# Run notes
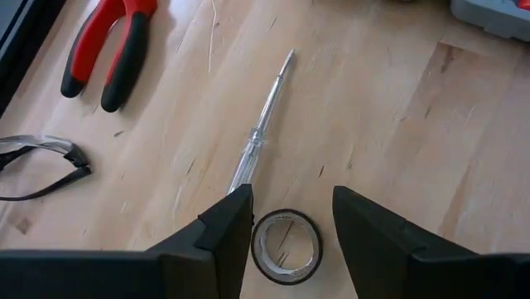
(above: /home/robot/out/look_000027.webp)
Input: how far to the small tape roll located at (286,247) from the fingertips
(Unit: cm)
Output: 7 centimeters, roughly.
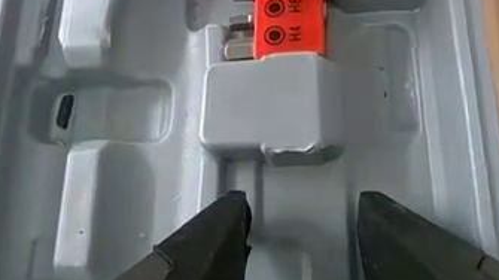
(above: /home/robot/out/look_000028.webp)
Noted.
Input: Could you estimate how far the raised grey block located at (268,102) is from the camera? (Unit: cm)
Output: I'd estimate 10 centimeters.
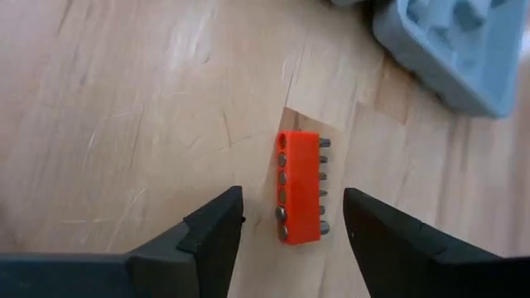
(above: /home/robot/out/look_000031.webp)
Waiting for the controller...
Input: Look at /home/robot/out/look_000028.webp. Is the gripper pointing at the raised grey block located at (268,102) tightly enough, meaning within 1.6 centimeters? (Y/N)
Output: N
